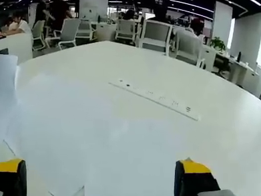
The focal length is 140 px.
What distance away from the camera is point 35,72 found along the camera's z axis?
0.435 m

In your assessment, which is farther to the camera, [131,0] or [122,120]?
[131,0]

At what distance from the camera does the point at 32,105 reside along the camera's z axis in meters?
0.283

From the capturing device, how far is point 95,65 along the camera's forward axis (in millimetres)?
560

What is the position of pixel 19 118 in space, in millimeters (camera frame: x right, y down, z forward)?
(-240, 47, 236)

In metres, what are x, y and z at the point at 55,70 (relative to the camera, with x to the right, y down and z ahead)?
(-0.280, -0.110, 0.472)

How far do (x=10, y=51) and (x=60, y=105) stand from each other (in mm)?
1954

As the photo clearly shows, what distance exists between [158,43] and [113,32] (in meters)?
1.850

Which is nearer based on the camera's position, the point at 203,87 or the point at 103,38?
the point at 203,87

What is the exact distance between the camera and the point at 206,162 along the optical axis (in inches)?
9.23

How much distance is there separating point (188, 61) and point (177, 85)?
6.238 ft

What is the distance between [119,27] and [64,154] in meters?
3.761

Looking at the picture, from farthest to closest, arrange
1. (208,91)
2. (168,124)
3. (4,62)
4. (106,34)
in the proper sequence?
(106,34)
(208,91)
(168,124)
(4,62)

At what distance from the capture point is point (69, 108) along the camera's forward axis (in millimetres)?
302

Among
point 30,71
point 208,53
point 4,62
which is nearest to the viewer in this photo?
point 4,62

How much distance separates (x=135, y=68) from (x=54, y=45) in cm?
213.6

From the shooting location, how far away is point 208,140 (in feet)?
0.946

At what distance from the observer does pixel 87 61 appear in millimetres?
591

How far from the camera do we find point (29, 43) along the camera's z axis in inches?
63.90

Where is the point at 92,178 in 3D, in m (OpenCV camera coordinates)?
(-0.051, 0.119, 0.178)

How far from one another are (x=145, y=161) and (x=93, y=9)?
5.784m

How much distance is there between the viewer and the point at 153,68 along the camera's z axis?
0.629 metres

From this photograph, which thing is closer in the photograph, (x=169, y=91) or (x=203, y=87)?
(x=169, y=91)
